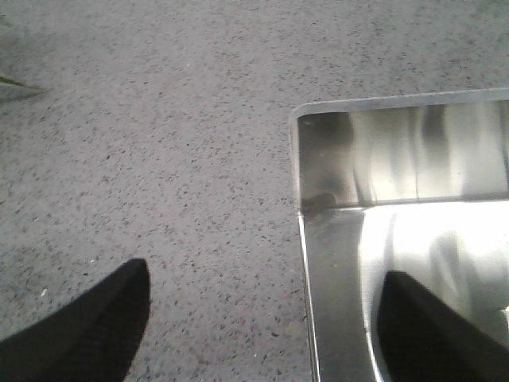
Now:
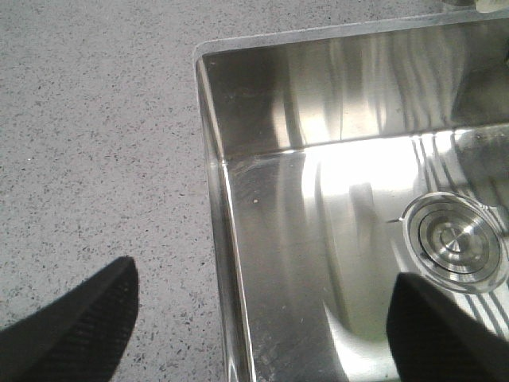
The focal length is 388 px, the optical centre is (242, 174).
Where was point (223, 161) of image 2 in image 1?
[299, 213]
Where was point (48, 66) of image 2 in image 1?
[120, 127]
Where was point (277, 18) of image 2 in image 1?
[398, 75]
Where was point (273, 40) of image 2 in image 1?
[391, 105]
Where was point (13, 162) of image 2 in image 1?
[76, 259]
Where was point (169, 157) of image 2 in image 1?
[258, 273]
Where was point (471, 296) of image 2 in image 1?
out of view
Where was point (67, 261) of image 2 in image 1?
out of view
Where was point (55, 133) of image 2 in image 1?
[124, 222]
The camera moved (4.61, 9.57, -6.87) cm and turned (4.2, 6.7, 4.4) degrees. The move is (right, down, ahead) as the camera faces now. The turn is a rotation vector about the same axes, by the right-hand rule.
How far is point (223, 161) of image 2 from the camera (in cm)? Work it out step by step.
Same point in image 1: (299, 213)
Lens distortion: small
Corrected for the turn = (299, 213) rotated by (-4.2, -6.7, -4.4) degrees = (257, 239)
Shift in y = 239 − 161 = 78 px
Pixels from centre = 239 − 174 = 65 px
Depth = (focal length × move down − pixels from centre × move ahead) / shift = (388 × 9.57 − 65 × (-6.87)) / 78 = (3713.16 − (-446.55)) / 78 = 4159.71 / 78 = 53.3 cm
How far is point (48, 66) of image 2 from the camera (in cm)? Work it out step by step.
Same point in image 1: (120, 127)
Lens distortion: small
Corrected for the turn = (120, 127) rotated by (-4.2, -6.7, -4.4) degrees = (67, 166)
Shift in y = 166 − 66 = 100 px
Pixels from centre = 166 − 174 = -8 px
Depth = (focal length × move down − pixels from centre × move ahead) / shift = (388 × 9.57 − (-8) × (-6.87)) / 100 = (3713.16 − 54.96) / 100 = 3658.2 / 100 = 36.6 cm
